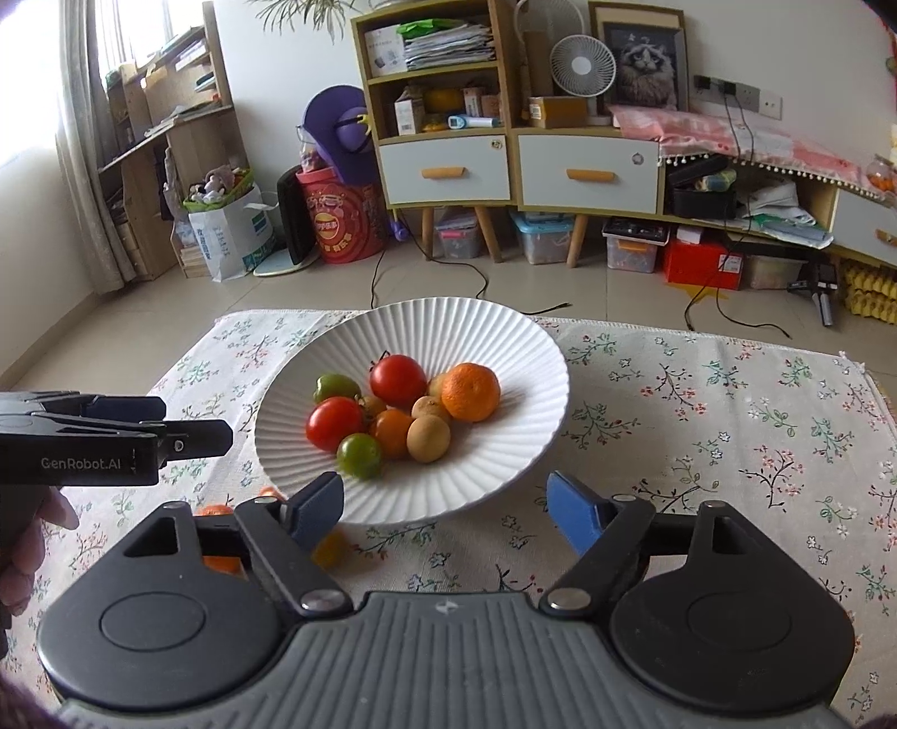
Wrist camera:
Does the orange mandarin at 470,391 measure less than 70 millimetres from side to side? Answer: Yes
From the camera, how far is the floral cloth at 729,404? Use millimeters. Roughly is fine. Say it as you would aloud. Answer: Two hundred sixty-eight millimetres
